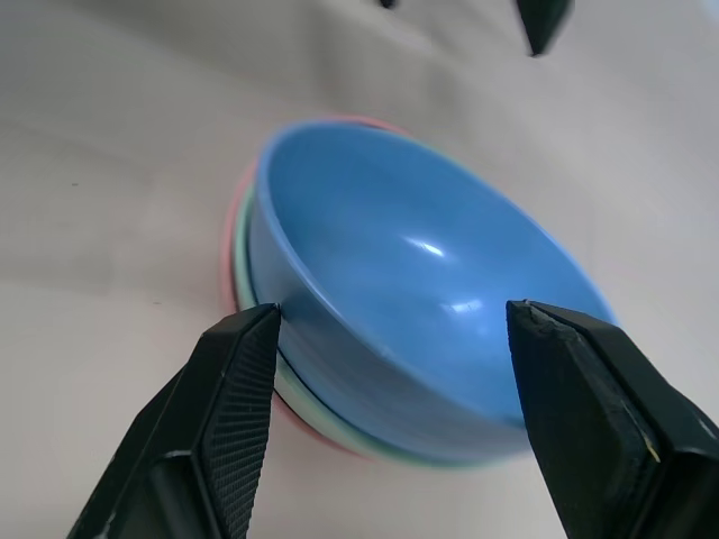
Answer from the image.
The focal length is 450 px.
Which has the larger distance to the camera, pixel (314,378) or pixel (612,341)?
Pixel (314,378).
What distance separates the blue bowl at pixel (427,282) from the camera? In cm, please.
19.5 cm.
